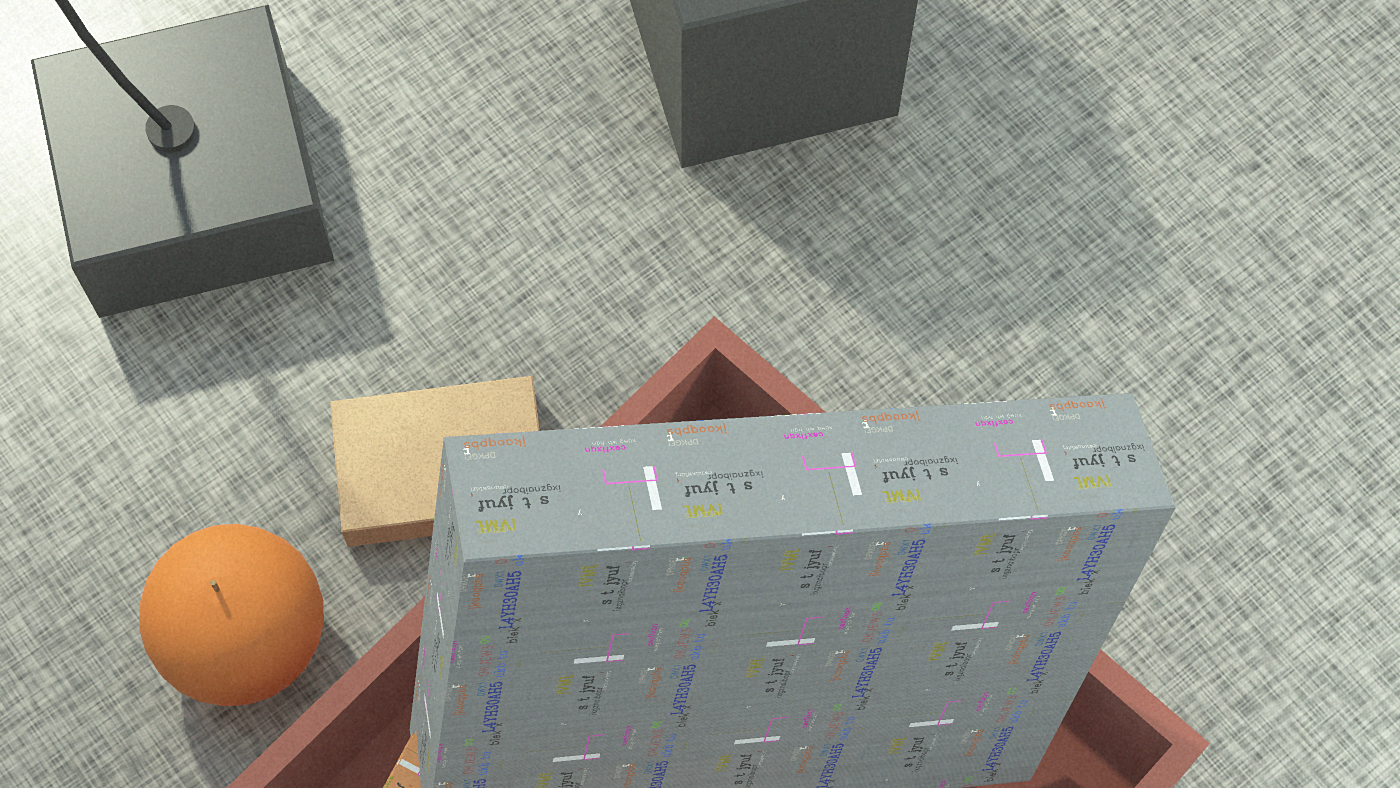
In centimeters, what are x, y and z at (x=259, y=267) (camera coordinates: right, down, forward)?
(-22.2, -6.4, 120.9)

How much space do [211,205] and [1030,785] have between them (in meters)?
0.48

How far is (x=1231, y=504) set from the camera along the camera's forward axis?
3.871 feet

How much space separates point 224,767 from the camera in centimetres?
112.7

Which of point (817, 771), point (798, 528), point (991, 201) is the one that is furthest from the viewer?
point (991, 201)

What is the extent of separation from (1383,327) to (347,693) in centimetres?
55.2

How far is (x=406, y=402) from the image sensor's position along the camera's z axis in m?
1.17

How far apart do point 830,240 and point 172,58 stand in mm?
344

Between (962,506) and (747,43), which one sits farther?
(747,43)

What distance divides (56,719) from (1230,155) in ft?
2.15

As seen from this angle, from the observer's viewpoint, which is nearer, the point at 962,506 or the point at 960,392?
the point at 962,506

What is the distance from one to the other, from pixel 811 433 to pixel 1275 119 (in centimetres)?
47.3

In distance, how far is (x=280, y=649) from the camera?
108.6cm

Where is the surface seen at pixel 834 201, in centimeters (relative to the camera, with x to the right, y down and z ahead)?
(7.0, -10.0, 124.1)

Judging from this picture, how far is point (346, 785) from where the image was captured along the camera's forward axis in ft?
3.68

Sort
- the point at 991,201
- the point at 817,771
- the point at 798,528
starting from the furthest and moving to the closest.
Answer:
the point at 991,201 > the point at 817,771 > the point at 798,528

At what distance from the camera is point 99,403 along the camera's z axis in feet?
3.92

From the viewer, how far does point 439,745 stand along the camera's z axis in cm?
94.2

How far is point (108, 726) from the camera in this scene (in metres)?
1.13

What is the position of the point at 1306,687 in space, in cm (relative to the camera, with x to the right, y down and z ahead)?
(29.0, 14.0, 114.5)

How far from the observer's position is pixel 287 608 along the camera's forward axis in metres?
1.09

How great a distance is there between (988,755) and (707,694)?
0.16 m
